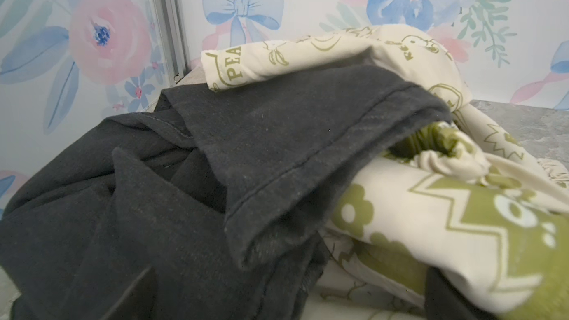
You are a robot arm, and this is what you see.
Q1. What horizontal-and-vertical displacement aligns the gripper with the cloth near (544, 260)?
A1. 6.0 centimeters right, then 3.3 centimeters up

